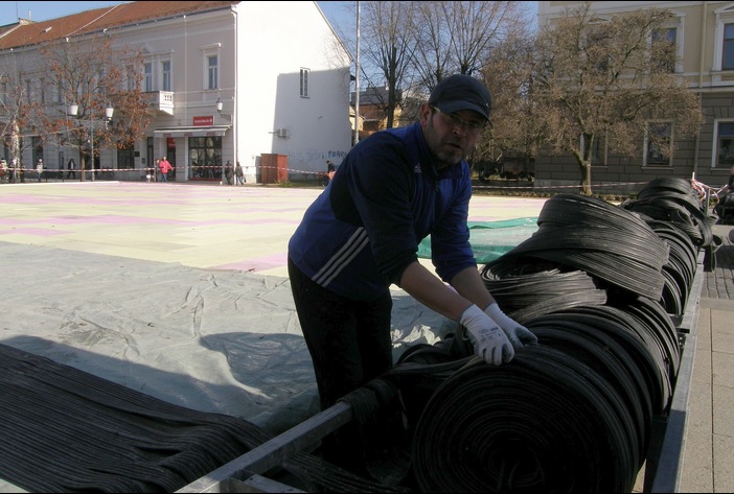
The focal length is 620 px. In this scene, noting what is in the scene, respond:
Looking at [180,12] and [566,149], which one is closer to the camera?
[566,149]

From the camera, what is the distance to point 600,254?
369 cm

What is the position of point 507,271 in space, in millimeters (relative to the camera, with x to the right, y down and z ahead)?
(917, 157, 4059)

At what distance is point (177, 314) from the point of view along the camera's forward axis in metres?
4.84

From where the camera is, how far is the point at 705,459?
3152mm

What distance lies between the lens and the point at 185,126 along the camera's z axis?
39.5 metres

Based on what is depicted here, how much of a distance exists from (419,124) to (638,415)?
1343 millimetres

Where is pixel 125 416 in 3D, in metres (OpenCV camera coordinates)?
(-1.18, 0.83, 3.05)

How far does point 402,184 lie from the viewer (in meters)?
2.29

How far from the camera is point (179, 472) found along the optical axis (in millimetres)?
2434

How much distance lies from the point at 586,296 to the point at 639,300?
0.30m

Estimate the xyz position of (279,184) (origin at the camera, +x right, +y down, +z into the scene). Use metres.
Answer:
(-5.02, -3.61, 35.78)

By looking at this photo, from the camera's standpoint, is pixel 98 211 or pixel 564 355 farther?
pixel 98 211

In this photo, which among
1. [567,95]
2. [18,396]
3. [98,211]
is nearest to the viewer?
[18,396]

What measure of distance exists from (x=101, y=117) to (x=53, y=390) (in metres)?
39.1

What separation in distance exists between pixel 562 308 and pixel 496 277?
0.77 m

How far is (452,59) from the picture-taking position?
37.3 metres

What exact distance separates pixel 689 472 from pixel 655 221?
10.5 ft

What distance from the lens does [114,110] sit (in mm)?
38969

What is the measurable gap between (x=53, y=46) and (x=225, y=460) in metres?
42.1

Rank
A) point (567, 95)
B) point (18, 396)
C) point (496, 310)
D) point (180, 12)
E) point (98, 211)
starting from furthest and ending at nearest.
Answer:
1. point (180, 12)
2. point (567, 95)
3. point (98, 211)
4. point (18, 396)
5. point (496, 310)

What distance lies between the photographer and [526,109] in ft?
90.6
